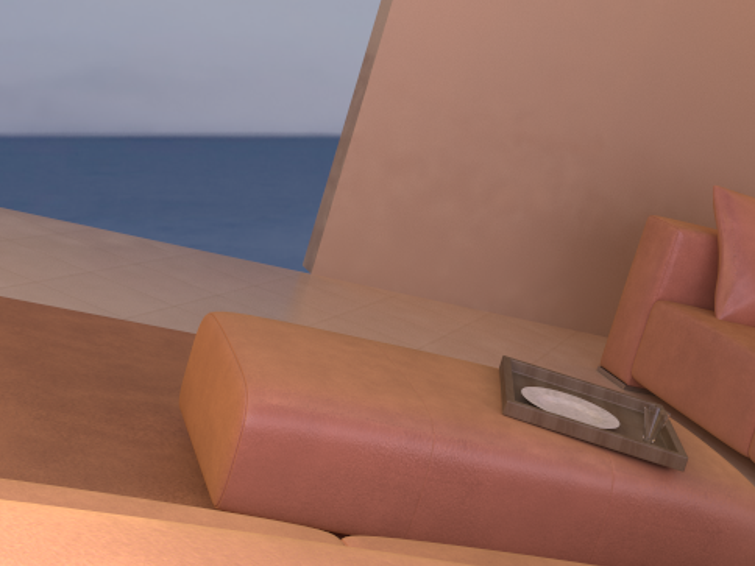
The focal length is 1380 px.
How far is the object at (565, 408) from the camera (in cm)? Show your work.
Edge pixels: (521, 390), (620, 423)
Physical span: about 24.7 cm
Span in pixels = sqrt((620 - 521)^2 + (423 - 390)^2) = 104 px
Depth = focal length * physical span / span in pixels = 1380 * 24.7 / 104 = 327.8 cm
